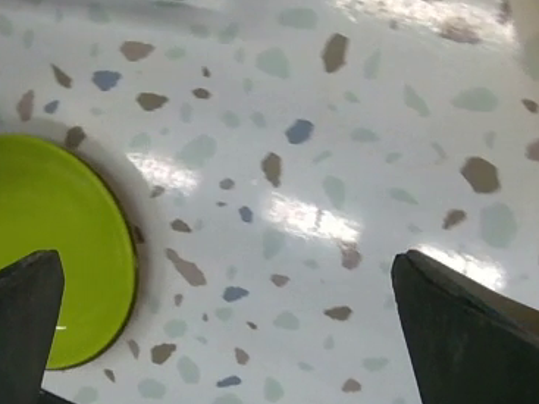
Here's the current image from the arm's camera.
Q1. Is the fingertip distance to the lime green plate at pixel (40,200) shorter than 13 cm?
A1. no

